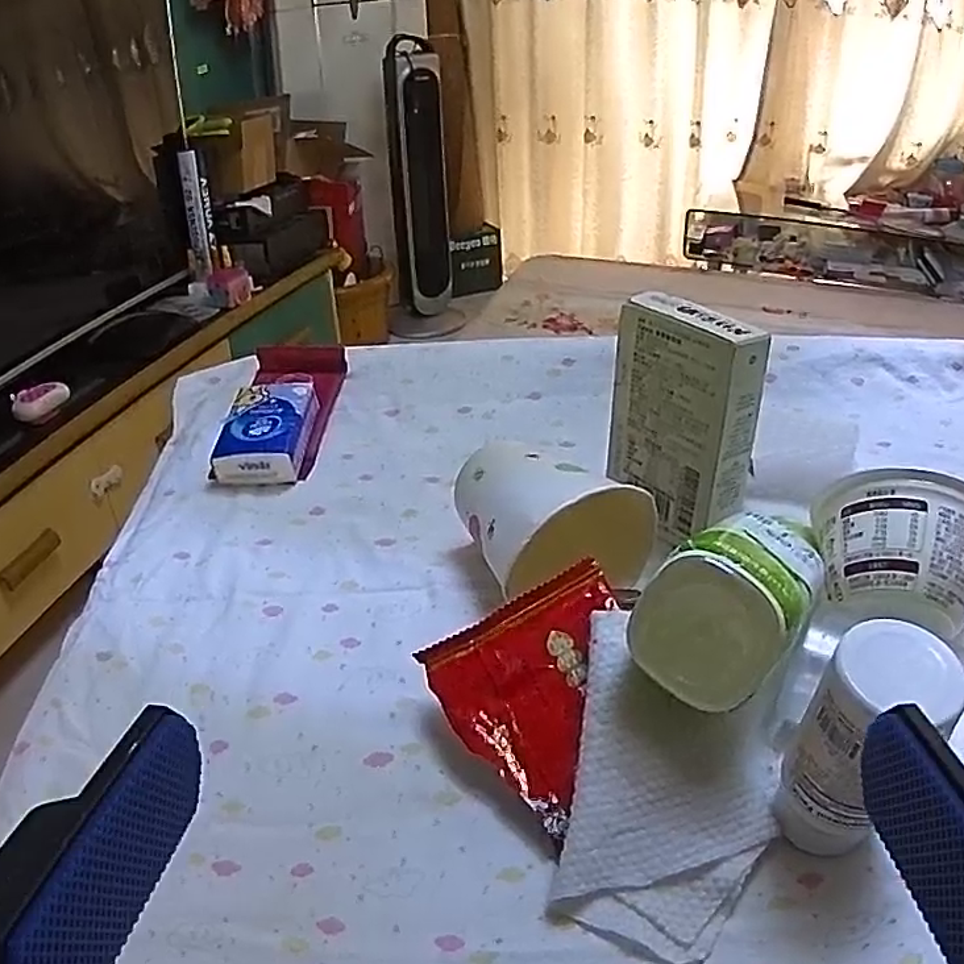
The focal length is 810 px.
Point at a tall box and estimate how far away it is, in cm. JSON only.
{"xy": [690, 368], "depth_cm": 38.7}
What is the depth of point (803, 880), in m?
0.259
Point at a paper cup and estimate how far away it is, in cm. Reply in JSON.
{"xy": [536, 511], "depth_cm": 35.8}
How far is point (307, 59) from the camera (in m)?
2.315
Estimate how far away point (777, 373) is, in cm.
57.4
